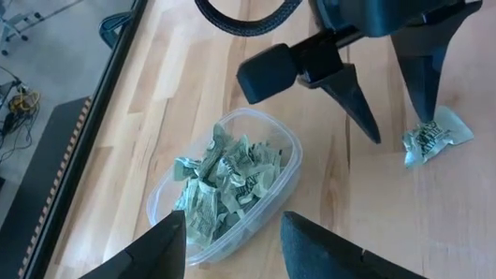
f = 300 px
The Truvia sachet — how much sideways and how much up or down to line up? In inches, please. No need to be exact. right 7 in and up 0 in
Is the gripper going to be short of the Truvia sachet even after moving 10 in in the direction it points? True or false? false
